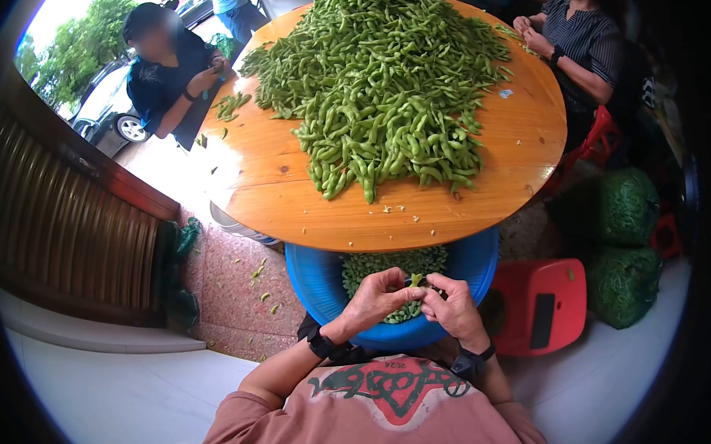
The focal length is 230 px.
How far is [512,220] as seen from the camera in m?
1.109

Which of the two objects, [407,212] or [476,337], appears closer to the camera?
[476,337]

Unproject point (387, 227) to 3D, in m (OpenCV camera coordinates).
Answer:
(0.052, 0.009, 0.377)

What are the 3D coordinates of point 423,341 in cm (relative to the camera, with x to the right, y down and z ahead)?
(12.6, 22.0, 37.6)

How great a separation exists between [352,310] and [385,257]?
0.248 meters

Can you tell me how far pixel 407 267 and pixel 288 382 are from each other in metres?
0.359

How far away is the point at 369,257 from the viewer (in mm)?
559

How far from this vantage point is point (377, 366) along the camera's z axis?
293mm

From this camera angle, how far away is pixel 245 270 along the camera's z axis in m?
1.199

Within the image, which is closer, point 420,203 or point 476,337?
point 476,337

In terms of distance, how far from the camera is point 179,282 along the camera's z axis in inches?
46.82

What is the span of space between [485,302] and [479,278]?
0.792 metres

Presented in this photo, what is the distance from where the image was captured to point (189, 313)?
1.096m

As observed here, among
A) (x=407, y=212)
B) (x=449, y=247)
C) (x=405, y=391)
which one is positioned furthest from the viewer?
(x=449, y=247)

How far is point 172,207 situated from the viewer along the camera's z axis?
135.9 centimetres

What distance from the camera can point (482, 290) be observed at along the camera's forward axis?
36.7 centimetres

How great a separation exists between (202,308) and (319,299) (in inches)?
46.68

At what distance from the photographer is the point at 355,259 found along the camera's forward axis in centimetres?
56.2

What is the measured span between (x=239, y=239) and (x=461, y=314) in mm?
1289

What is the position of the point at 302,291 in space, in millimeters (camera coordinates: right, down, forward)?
(-97, 131, 414)

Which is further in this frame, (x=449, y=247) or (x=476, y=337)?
(x=449, y=247)

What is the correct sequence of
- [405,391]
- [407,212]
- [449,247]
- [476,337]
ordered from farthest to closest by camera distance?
[449,247] → [407,212] → [476,337] → [405,391]

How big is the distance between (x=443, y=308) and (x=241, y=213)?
0.396 m
